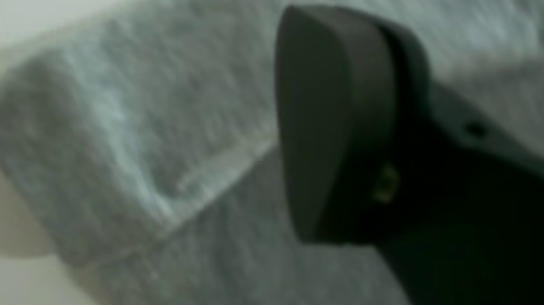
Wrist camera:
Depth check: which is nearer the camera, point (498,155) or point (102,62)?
point (498,155)
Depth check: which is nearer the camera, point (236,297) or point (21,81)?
point (21,81)
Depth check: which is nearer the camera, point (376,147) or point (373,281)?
point (376,147)
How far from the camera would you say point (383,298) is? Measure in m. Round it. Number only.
0.24
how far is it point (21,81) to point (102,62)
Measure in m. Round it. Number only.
0.03
